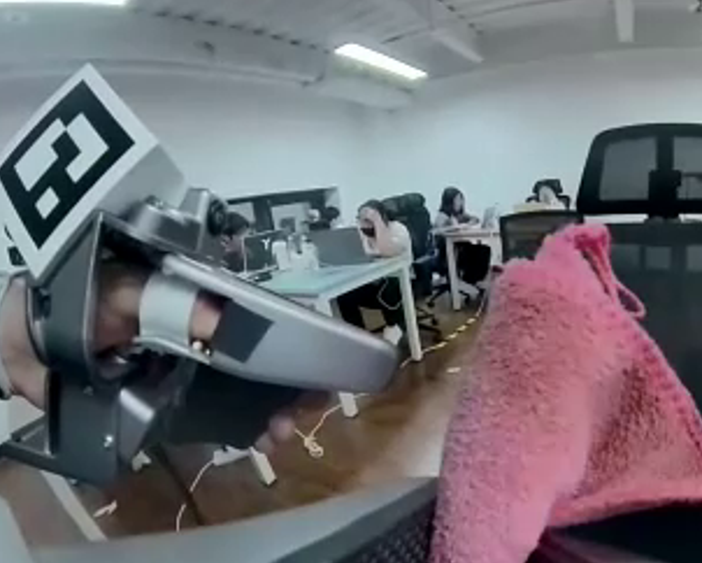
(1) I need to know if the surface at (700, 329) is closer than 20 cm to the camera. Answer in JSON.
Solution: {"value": false}
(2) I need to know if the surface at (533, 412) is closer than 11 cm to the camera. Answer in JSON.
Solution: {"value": true}
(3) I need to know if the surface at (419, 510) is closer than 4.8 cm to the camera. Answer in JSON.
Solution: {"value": false}
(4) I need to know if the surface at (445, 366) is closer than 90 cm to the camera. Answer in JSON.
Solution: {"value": false}
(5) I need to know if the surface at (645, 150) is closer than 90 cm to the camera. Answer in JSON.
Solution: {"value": true}
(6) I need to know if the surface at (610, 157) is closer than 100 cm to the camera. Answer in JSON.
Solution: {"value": true}
